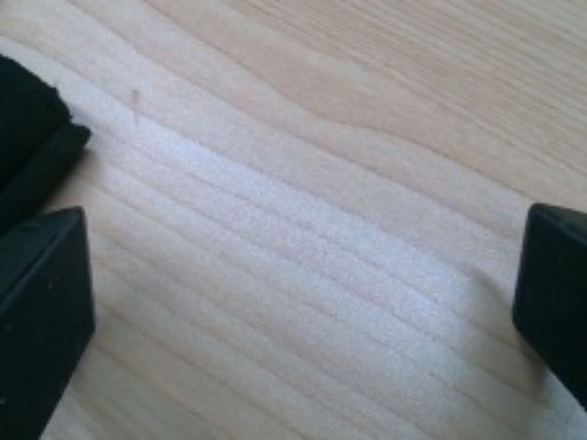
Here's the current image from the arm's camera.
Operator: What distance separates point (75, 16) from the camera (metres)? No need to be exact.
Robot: 0.14 m
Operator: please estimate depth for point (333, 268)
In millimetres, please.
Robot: 112 mm
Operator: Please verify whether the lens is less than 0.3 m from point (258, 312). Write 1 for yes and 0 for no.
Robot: 1
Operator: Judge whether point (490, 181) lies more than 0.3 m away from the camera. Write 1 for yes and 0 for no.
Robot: 0
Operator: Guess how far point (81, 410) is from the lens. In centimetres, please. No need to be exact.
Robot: 10 cm
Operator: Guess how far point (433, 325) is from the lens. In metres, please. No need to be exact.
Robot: 0.11 m
